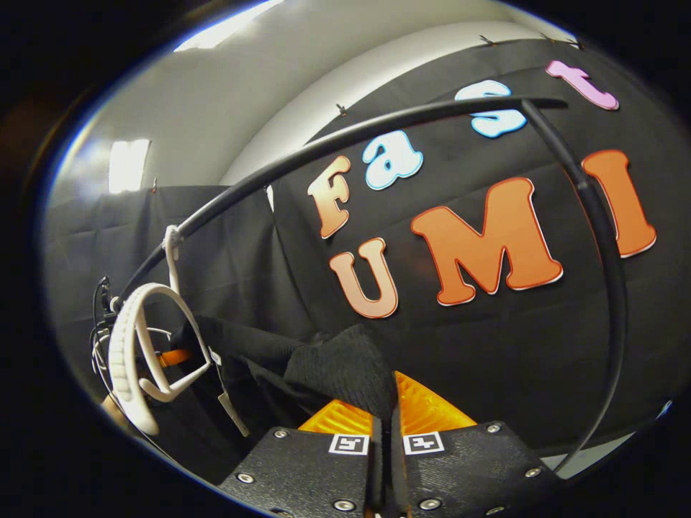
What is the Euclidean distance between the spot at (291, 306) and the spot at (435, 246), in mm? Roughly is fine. 860
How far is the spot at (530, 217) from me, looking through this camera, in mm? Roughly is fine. 410
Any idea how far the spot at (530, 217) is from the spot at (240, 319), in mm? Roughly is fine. 1331
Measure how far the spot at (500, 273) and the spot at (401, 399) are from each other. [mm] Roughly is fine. 530
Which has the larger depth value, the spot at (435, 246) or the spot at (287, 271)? spot at (287, 271)
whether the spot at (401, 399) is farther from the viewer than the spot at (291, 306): no
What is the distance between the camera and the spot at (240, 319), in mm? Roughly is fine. 1116
